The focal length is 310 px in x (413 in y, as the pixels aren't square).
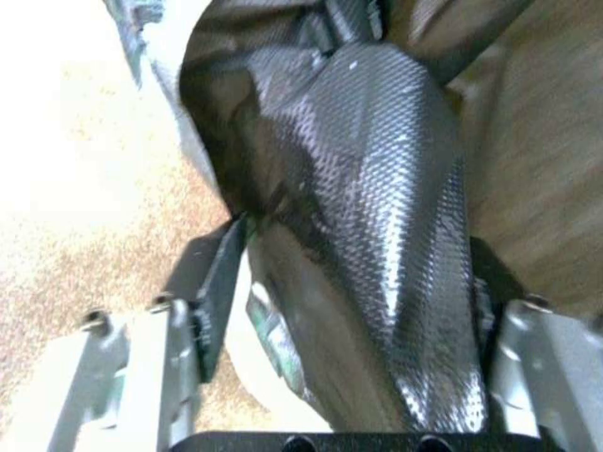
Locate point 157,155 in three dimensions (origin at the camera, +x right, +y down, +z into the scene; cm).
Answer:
(-16.0, -6.1, 33.5)

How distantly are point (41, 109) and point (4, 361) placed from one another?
0.178 metres

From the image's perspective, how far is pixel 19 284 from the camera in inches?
10.17

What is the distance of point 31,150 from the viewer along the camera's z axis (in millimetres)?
286

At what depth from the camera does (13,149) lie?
28.0cm

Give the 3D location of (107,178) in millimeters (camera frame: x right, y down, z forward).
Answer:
(-198, -38, 308)

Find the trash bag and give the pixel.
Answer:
(377,219)

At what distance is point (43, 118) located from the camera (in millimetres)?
297

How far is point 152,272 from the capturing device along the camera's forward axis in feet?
0.997

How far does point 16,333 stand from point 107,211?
0.334ft

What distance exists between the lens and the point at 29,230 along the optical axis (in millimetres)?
270

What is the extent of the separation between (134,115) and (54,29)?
103mm

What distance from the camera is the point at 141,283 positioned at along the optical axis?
11.69 inches

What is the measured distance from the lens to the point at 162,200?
12.81 inches

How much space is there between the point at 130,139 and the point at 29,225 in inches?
4.21
